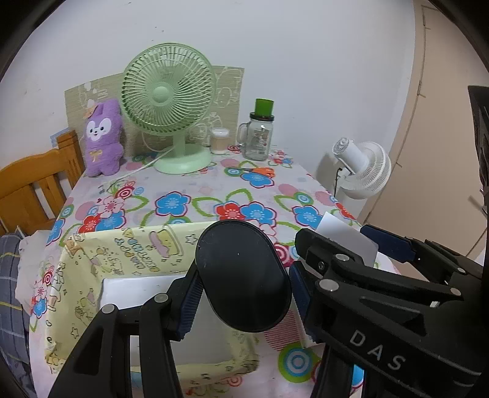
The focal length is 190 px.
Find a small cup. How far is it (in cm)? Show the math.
Location: (220, 141)
Endpoints: (209, 140), (229, 140)
Apparent size = 229 - 209 = 20 px
Physical size ≈ 6.1 cm
Distance from the camera = focal length × physical size / apparent size = 190 × 6.1 / 20 = 58.0 cm
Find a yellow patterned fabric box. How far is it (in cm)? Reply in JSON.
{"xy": [128, 251], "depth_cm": 18.8}
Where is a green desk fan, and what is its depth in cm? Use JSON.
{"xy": [171, 107], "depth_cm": 31.0}
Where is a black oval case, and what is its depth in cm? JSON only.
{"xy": [243, 275], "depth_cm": 10.3}
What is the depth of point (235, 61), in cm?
44.7
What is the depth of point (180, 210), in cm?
35.5
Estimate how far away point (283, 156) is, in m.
0.610
